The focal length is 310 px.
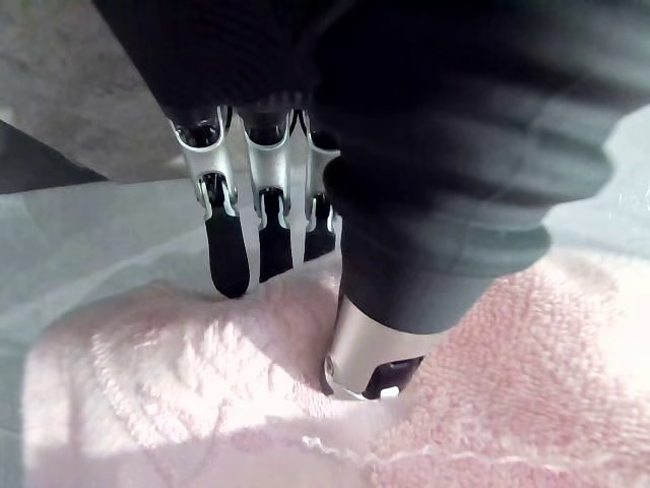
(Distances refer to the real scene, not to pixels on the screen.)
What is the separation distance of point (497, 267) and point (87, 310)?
15.8cm

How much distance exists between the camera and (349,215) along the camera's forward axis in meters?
0.072

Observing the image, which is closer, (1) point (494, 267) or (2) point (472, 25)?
(2) point (472, 25)

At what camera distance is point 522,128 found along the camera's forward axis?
52 mm

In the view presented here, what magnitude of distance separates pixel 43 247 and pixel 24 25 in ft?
0.362

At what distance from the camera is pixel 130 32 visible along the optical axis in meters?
0.062

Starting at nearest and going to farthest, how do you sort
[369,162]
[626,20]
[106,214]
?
[626,20] → [369,162] → [106,214]

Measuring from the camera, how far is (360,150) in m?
0.062

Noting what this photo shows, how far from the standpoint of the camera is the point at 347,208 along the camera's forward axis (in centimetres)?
7.2

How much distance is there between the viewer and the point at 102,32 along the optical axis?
103mm

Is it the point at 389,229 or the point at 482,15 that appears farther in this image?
the point at 389,229

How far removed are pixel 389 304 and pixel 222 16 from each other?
69 millimetres

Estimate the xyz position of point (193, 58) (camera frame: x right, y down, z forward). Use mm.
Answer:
(-29, -40, 64)

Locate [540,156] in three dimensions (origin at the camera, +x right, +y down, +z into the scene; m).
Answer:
(0.037, -0.017, 0.055)

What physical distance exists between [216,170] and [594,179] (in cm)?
12.3

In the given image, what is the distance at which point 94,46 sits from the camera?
109 millimetres

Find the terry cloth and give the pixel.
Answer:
(202, 407)

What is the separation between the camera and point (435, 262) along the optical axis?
2.76 inches
